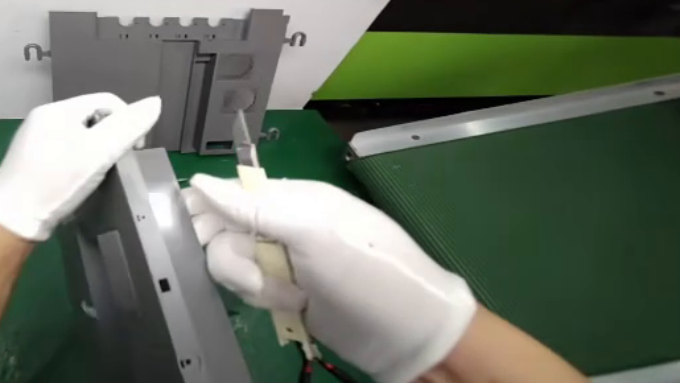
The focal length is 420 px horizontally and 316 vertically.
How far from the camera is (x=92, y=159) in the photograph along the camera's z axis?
0.209 metres

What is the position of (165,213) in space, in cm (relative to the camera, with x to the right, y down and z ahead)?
(-9.0, 2.1, 23.3)

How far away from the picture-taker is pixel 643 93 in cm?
105.6

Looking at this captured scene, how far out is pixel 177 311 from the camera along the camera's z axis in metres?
0.227

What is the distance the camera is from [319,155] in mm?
926

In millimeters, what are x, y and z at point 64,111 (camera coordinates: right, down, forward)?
(-161, -57, 223)

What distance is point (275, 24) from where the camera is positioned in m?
0.664

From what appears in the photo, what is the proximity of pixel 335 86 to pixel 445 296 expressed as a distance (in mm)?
1284

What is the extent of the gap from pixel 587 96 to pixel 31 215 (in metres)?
1.057

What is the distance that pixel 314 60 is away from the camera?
0.837 metres

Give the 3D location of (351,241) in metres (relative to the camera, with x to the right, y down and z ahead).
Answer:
(0.003, 0.026, 0.206)

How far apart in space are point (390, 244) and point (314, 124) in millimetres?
858

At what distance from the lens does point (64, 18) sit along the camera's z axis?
0.458m

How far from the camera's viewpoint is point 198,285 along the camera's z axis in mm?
236

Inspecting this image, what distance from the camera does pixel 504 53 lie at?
1.523 metres
